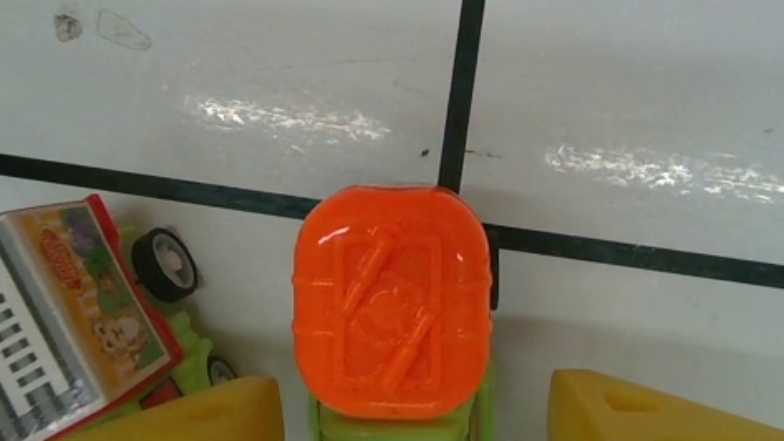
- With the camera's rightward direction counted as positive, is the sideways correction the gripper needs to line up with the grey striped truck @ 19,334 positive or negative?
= negative
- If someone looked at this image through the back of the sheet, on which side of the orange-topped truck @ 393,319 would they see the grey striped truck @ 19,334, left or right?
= right
